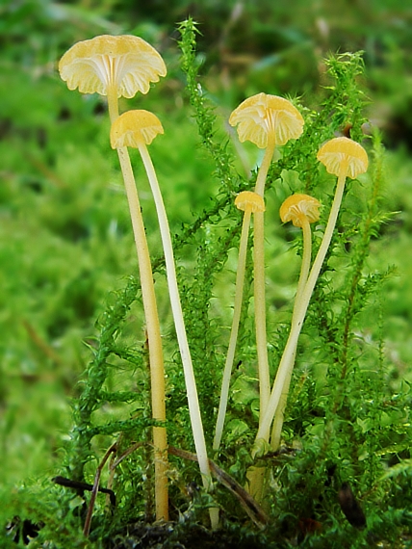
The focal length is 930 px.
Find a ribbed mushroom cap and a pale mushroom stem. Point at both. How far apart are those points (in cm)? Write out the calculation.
Ribbed mushroom cap: at (112, 65), depth: about 9.3 cm
Pale mushroom stem: at (151, 321), depth: about 9.4 cm
Difference across the image: about 2.6 cm
Depth difference = 9.4 - 9.3 = 0.1 cm
Total distance = sqrt(difference across the image^2 + depth difference^2) = sqrt(2.6^2 + 0.1^2) = 2.6 cm
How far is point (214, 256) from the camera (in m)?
0.10
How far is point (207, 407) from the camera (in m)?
0.10
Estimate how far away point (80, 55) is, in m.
0.09
